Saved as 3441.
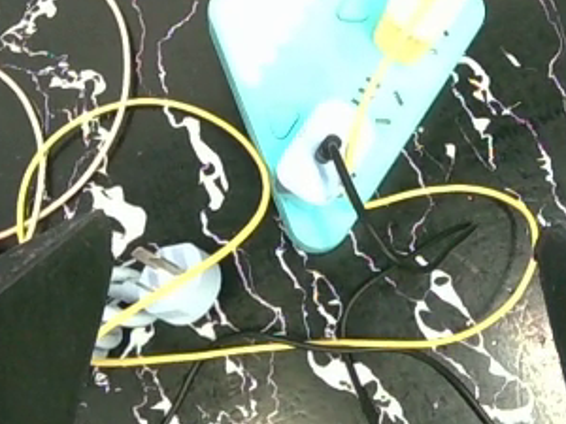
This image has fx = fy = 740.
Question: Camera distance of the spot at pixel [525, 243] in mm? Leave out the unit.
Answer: 355

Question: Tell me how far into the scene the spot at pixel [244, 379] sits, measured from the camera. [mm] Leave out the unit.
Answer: 363

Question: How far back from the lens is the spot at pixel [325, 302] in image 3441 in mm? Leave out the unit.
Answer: 364

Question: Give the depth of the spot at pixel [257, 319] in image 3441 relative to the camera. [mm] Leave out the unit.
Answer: 367

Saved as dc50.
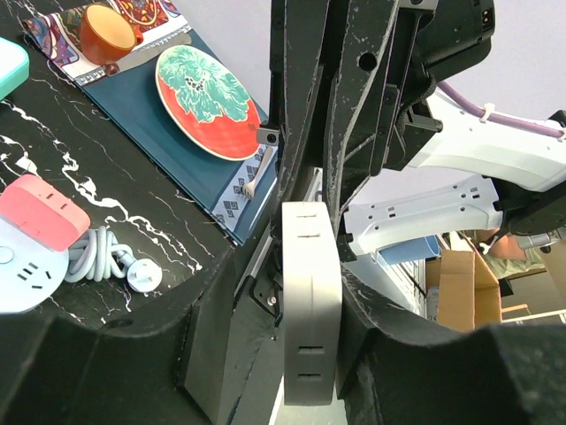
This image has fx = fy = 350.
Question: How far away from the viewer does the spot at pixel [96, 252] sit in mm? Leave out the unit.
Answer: 329

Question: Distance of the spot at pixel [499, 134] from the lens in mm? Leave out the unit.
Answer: 331

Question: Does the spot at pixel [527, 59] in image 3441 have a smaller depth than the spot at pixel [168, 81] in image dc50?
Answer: Yes

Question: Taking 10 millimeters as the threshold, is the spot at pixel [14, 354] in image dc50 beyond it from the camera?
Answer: Yes

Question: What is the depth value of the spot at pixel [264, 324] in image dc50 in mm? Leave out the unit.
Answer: 514

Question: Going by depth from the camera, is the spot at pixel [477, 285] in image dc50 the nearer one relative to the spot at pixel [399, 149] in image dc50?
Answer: No

